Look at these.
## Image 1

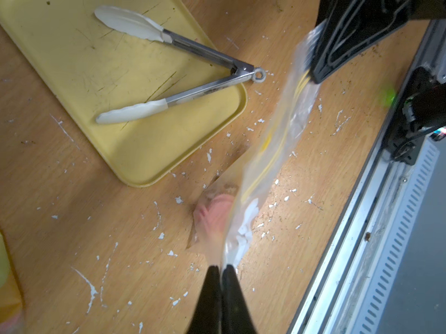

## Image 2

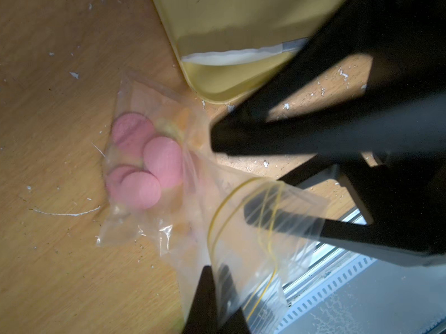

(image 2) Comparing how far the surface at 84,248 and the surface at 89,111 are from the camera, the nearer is the surface at 89,111.
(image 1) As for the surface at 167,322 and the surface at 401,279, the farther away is the surface at 401,279.
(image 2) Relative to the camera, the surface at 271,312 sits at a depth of 9.4cm.
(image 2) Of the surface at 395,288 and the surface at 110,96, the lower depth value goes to the surface at 110,96.
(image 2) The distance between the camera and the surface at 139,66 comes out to 17.3cm.
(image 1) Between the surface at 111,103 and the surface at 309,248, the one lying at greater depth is the surface at 309,248.
